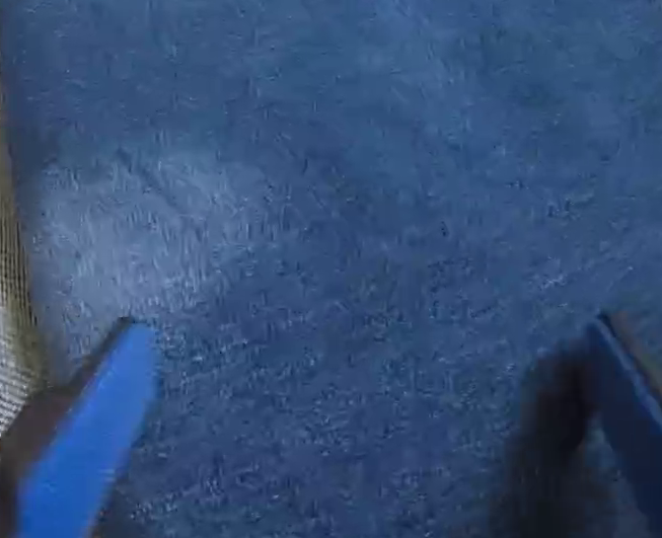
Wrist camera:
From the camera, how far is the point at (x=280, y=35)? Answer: 18.7 cm
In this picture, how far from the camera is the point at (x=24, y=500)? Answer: 7.3 cm
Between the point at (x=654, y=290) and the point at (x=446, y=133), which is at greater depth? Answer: the point at (x=446, y=133)
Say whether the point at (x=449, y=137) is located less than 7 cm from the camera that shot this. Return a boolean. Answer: false
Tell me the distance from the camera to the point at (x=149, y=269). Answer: 15.5 cm
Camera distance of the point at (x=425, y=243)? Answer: 15.5 cm
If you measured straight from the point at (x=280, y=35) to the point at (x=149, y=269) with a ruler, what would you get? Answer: 8.5 cm
